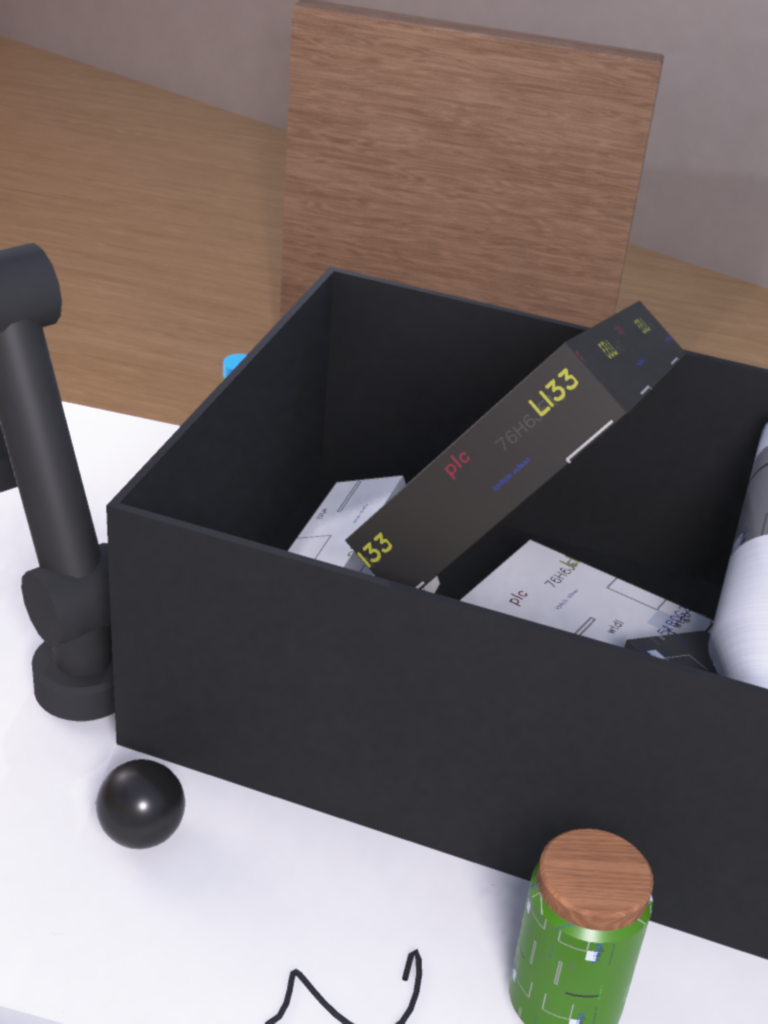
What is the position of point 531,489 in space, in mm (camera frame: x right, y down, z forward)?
(93, -14, 904)

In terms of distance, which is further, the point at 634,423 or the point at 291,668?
the point at 634,423

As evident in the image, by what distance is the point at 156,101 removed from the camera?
15.146 feet

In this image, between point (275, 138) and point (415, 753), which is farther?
point (275, 138)

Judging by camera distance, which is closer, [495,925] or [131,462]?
[495,925]

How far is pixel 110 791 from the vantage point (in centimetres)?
96.2

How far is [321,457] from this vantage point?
1.36m

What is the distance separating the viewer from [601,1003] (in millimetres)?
863

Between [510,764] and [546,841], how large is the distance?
6.8 centimetres

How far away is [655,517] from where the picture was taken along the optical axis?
1269 millimetres

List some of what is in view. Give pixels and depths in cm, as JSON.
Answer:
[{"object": "ball", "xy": [140, 804], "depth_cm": 95.5}]

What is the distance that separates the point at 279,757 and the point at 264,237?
2996 mm

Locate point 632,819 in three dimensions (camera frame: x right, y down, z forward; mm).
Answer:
(162, 200, 930)

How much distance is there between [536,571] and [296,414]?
0.25 metres

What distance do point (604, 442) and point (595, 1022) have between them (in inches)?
20.87

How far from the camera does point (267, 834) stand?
39.80 inches

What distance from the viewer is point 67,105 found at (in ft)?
14.86

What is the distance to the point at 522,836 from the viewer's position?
0.97 metres
